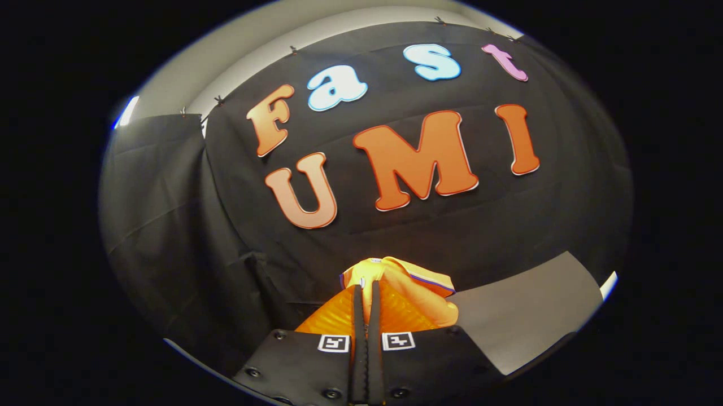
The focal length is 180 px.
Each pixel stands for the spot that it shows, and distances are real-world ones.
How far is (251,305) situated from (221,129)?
1112 millimetres

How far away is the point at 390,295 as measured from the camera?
0.117 metres

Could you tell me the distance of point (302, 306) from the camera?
1.501ft

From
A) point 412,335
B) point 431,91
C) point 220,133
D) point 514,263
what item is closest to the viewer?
point 412,335

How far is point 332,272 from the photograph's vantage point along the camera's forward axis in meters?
0.843

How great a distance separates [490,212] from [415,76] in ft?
2.087

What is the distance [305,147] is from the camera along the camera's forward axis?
0.644 meters

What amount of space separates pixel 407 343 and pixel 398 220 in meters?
0.615

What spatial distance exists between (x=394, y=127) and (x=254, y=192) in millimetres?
709

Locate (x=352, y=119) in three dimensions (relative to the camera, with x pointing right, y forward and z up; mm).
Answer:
(-51, 574, 364)

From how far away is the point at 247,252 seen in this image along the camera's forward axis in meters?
0.766

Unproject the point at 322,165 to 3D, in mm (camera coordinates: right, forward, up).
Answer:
(-161, 647, 189)

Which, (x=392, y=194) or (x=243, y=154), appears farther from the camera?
(x=243, y=154)

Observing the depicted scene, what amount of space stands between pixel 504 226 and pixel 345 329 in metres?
0.752

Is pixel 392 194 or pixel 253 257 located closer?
pixel 392 194

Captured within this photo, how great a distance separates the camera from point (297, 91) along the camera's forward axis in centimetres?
57.5

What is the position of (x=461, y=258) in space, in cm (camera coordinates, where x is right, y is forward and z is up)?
(38.9, 66.9, -22.8)

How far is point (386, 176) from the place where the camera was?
61.1 centimetres

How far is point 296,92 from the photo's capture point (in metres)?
0.577

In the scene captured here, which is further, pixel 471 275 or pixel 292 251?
pixel 292 251

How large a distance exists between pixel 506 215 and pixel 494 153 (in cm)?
27.7

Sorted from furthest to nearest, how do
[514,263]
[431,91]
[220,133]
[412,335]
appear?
[220,133] > [514,263] > [431,91] > [412,335]

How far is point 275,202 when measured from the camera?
0.772 metres
